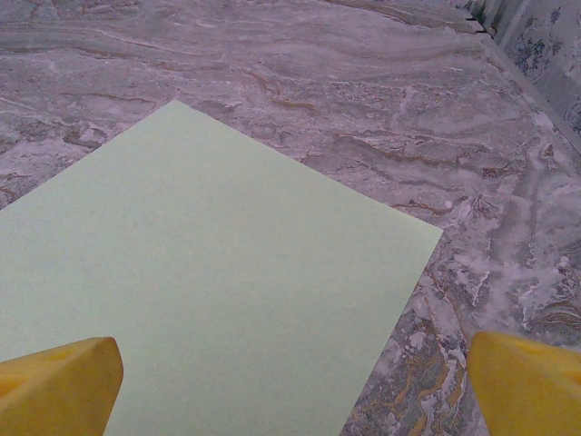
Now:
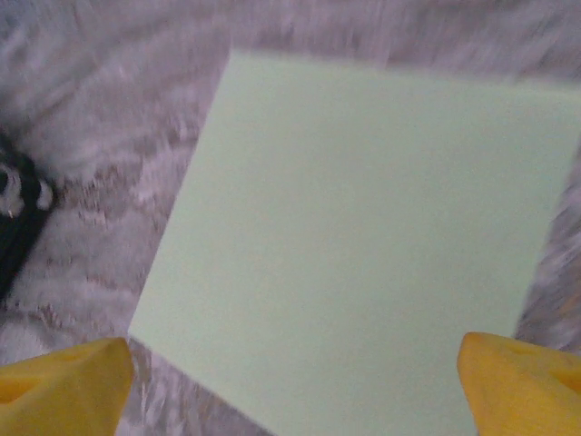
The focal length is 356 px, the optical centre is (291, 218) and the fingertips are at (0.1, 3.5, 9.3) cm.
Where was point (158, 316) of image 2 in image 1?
out of view
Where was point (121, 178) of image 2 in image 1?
out of view
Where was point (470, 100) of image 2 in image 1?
[357, 205]
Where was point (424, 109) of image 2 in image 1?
[321, 198]
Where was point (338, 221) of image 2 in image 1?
[213, 259]
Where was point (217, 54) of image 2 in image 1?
[159, 97]
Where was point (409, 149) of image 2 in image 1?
[300, 223]
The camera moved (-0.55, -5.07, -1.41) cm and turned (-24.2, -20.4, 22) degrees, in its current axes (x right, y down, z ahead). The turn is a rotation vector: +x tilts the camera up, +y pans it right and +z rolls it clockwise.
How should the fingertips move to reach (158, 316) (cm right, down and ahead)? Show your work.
In image 1: out of view, so can't triangulate
Estimated depth ≈ 22.1 cm
Right of the camera = (x - centre x) · depth / focal length = (158 - 291) · 22.1 / 356 = -8.3 cm
Down from the camera = (y - centre y) · depth / focal length = (316 - 218) · 22.1 / 356 = 6.1 cm
Offset = (right, down, depth) - fingertips = (-8.3, 6.1, 22.1) - (0.1, 3.5, 9.3) = (-8.4, 2.6, 12.8) cm
Between the fingers? no
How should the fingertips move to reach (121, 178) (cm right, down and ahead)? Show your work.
In image 1: out of view, so can't triangulate
Estimated depth ≈ 25.7 cm
Right of the camera = (x - centre x) · depth / focal length = (121 - 291) · 25.7 / 356 = -12.3 cm
Down from the camera = (y - centre y) · depth / focal length = (178 - 218) · 25.7 / 356 = -2.9 cm
Offset = (right, down, depth) - fingertips = (-12.3, -2.9, 25.7) - (0.1, 3.5, 9.3) = (-12.4, -6.4, 16.4) cm
Between the fingers? no
